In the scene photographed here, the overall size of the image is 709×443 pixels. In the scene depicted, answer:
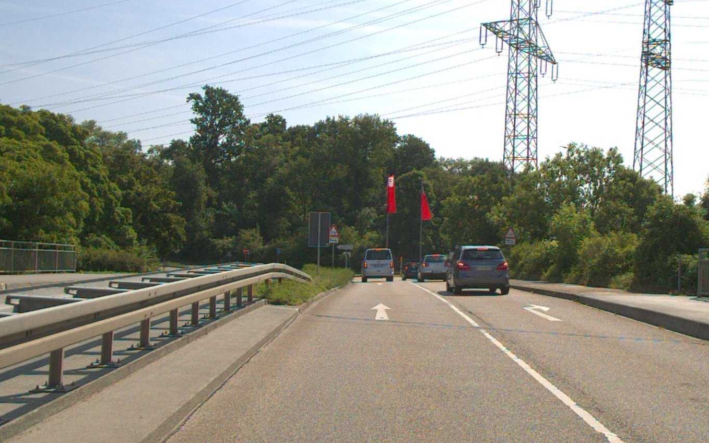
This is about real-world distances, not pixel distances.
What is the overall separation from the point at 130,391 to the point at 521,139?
231ft

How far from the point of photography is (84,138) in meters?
58.0

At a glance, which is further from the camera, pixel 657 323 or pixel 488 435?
pixel 657 323

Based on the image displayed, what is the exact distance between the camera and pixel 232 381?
9142mm

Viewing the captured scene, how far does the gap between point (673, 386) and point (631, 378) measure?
552 millimetres

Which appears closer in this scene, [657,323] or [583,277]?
[657,323]

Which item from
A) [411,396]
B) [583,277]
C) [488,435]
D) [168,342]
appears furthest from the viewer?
[583,277]

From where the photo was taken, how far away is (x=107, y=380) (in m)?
7.72

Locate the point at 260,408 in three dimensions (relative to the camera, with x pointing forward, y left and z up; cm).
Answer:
(777, 86, -163)

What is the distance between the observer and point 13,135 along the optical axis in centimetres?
4726

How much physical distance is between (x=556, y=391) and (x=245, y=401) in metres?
3.25

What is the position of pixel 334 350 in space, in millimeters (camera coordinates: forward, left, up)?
(12071, 274, -1759)

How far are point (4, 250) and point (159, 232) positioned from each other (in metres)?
39.6

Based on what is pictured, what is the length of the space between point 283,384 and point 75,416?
2867 millimetres

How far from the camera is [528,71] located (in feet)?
239

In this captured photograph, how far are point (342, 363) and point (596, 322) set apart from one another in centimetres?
771

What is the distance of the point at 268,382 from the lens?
30.0ft

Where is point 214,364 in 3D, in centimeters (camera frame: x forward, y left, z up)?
(947, 156, -152)

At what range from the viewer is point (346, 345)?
1276 centimetres

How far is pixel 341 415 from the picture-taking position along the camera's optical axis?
7440 millimetres

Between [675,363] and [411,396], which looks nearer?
[411,396]

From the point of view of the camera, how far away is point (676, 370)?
10.1 meters

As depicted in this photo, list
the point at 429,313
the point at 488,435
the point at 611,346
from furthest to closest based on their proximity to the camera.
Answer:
the point at 429,313 → the point at 611,346 → the point at 488,435
